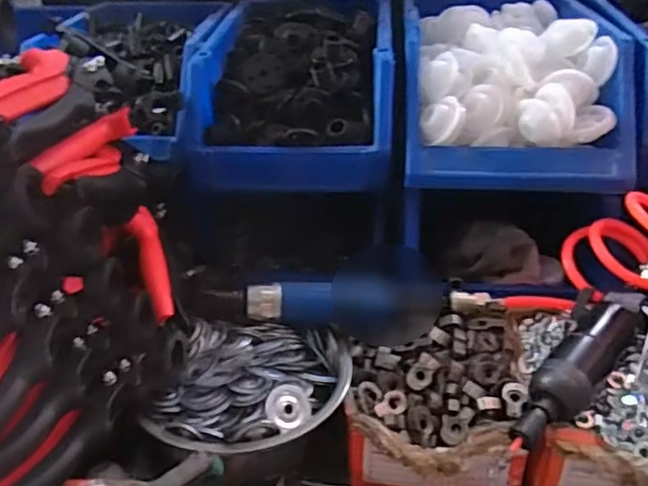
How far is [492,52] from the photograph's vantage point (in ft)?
2.130

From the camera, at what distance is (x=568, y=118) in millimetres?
566

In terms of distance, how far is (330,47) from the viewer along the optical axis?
2.133 ft

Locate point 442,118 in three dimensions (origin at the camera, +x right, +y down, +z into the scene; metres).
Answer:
(0.108, -0.115, 0.583)

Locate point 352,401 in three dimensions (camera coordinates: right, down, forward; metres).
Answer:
(0.021, 0.123, 0.483)

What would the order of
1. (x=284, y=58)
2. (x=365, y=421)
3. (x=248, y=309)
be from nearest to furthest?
(x=365, y=421), (x=248, y=309), (x=284, y=58)

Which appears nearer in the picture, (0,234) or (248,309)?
(0,234)

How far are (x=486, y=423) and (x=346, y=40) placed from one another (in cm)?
40.5

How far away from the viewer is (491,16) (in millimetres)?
768

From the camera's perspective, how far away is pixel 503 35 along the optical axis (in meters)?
0.632

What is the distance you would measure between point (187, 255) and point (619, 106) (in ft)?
1.413

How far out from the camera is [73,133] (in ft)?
1.597

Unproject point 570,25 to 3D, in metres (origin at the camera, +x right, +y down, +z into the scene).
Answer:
(0.237, -0.211, 0.624)

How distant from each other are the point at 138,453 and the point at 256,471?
0.339 ft

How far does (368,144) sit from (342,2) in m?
0.268

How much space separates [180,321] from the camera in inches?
20.23

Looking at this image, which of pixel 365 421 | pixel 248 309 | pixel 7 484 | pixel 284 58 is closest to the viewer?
pixel 7 484

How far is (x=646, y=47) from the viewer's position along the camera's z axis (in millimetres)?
580

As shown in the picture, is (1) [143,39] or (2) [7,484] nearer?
(2) [7,484]

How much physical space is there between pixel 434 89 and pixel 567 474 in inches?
13.76

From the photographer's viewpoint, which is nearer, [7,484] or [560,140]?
[7,484]

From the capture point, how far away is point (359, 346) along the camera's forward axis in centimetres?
52.7

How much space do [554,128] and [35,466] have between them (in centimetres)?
49.4
